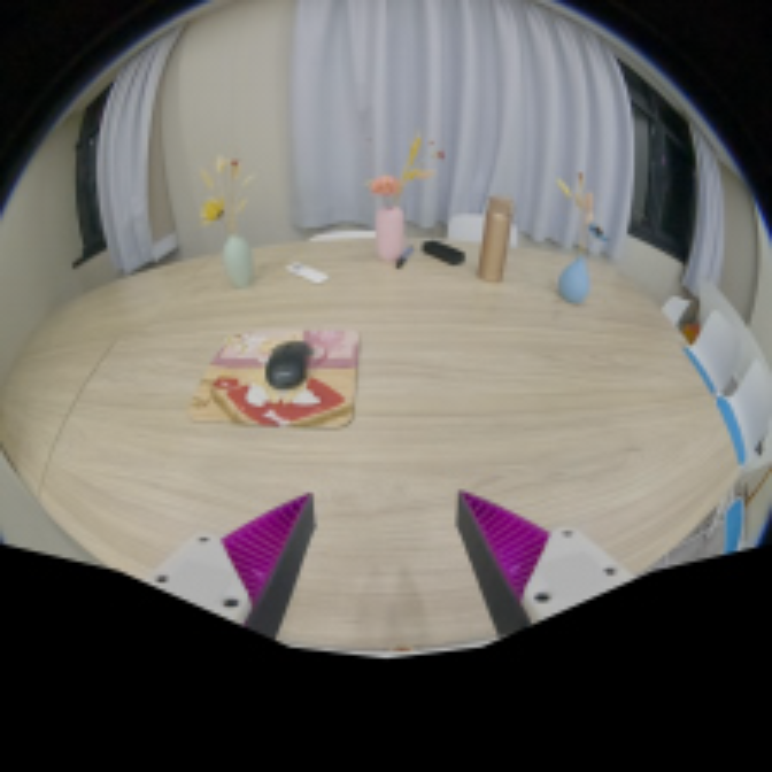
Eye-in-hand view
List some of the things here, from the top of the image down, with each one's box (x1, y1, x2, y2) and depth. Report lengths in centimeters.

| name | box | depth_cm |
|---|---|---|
| artificial flower | [369, 176, 403, 196] | 57.4 |
| gold bottle | [479, 196, 514, 283] | 54.8 |
| artificial flower | [200, 196, 224, 224] | 49.9 |
| pink vase | [376, 207, 403, 262] | 65.0 |
| white chair | [448, 214, 517, 248] | 116.1 |
| light green vase | [224, 234, 255, 290] | 61.2 |
| blue vase | [558, 255, 589, 303] | 59.4 |
| colorful mouse pad | [190, 331, 358, 427] | 41.9 |
| black computer mouse | [265, 341, 314, 389] | 40.8 |

